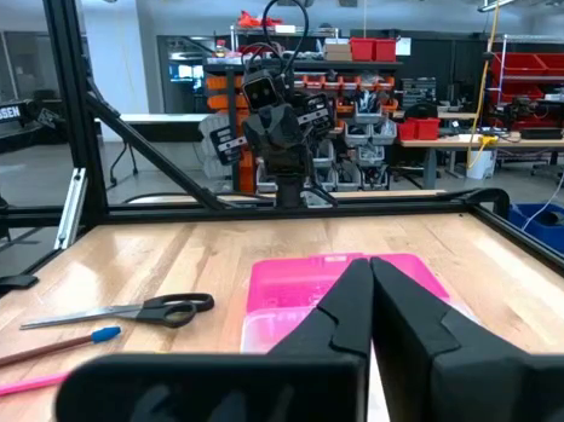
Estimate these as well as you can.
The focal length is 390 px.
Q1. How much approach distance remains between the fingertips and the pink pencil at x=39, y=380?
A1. 154 mm forward.

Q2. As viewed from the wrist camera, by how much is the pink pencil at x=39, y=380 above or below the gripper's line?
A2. 193 mm down in the tool frame.

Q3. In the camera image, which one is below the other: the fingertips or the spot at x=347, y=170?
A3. In the camera image, the fingertips are below the spot at x=347, y=170.

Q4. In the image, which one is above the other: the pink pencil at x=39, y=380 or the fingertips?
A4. In the image, the fingertips are above the pink pencil at x=39, y=380.

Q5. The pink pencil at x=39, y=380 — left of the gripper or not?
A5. yes

